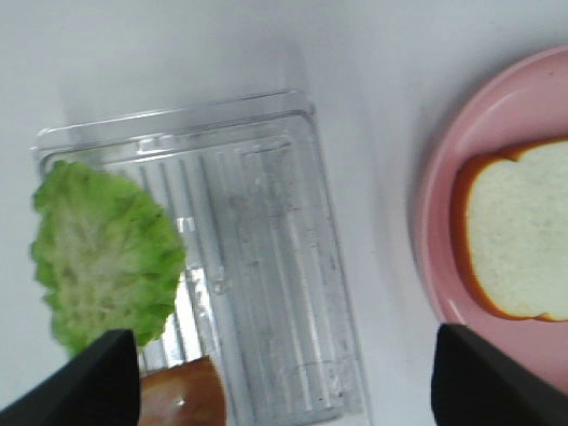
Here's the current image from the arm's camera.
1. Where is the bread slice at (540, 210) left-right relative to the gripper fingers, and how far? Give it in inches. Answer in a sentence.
The lateral offset of the bread slice at (540, 210) from the gripper fingertips is 5.7 in to the right.
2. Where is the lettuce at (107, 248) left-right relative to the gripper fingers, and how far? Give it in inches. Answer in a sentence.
The lateral offset of the lettuce at (107, 248) from the gripper fingertips is 3.6 in to the left.
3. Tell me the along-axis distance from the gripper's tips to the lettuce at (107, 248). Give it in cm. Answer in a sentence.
In the pointing direction, the distance still to close between the jaws and the lettuce at (107, 248) is 15.8 cm.
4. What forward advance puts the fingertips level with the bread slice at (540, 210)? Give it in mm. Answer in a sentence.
The axial distance from the jaws to the bread slice at (540, 210) is 176 mm.
